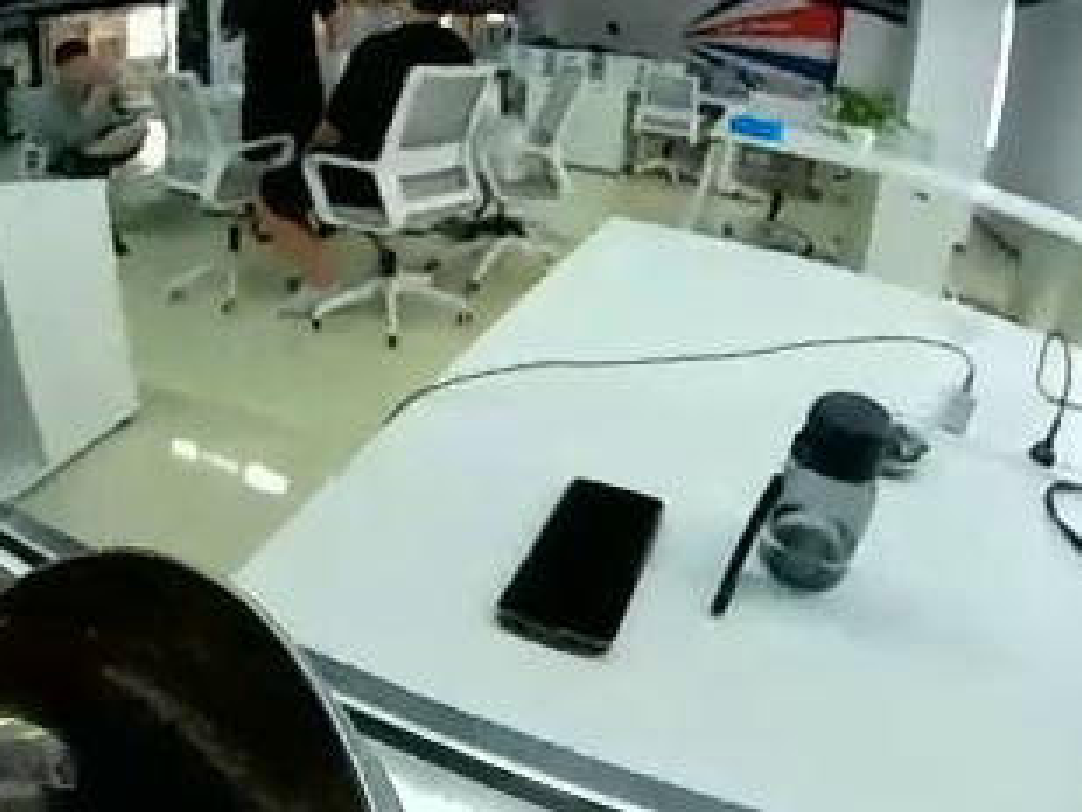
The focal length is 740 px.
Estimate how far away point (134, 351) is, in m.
2.60
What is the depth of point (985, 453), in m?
0.64
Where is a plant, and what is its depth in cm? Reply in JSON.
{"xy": [863, 110], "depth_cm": 308.6}
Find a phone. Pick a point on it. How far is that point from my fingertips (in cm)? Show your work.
Where the fingertips would meet: at (505, 800), depth: about 12.8 cm
Phone: at (572, 582), depth: about 47.1 cm
Ahead = object depth - fingertip depth = 47.1 - 12.8 = 34.3 cm
Right of the fingertips: about 7.1 cm
Down from the fingertips: about -0.1 cm
Straight-line distance = sqrt(ahead^2 + right^2 + down^2) = sqrt(34.3^2 + 7.1^2 + (-0.1)^2) = 35.0 cm
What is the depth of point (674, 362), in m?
0.77
